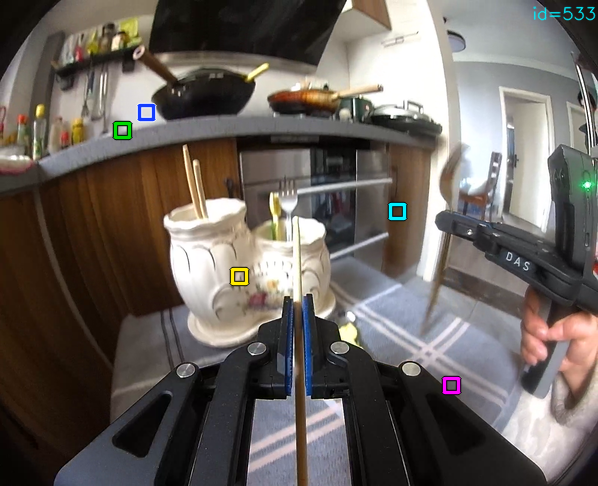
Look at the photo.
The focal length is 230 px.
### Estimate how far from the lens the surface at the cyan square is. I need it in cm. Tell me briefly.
Close to 92.6 cm.

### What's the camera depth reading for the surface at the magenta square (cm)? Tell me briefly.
16.3 cm.

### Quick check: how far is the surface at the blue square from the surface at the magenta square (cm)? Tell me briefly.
~119.1 cm

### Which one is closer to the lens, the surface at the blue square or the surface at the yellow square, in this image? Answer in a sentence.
The closer one is the surface at the yellow square.

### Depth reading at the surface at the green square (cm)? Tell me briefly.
About 65.1 cm from the camera.

